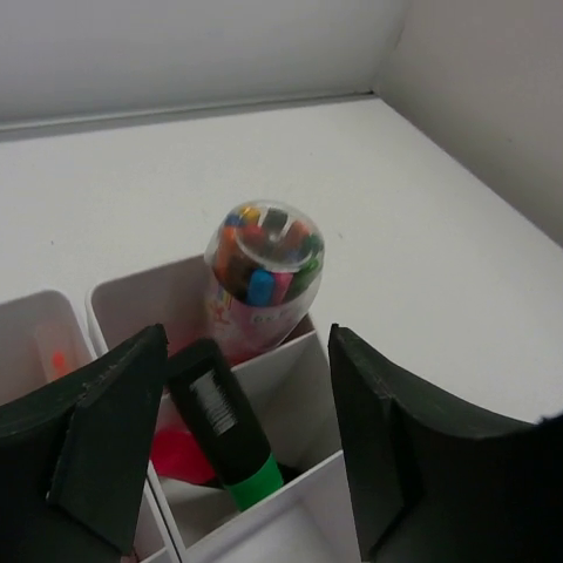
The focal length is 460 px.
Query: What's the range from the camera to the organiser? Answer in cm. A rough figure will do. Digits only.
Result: 19
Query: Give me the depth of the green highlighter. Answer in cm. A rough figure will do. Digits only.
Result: 18
